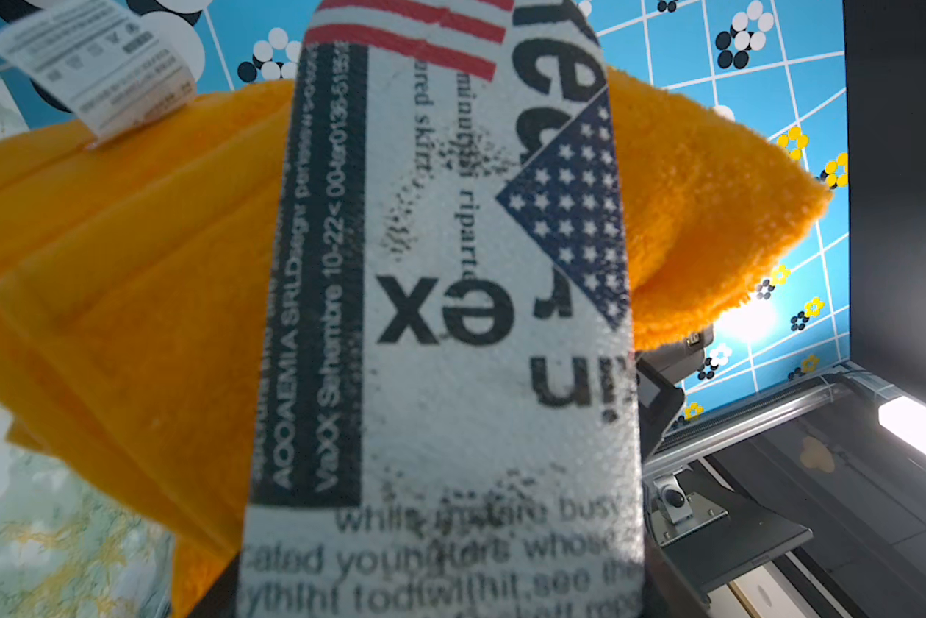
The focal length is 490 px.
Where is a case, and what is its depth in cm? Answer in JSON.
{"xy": [444, 315], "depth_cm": 7.5}
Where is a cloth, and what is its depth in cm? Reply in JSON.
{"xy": [110, 271], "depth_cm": 10.2}
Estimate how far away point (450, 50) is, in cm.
9.1
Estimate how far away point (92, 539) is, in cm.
41.3
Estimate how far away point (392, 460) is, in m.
0.068
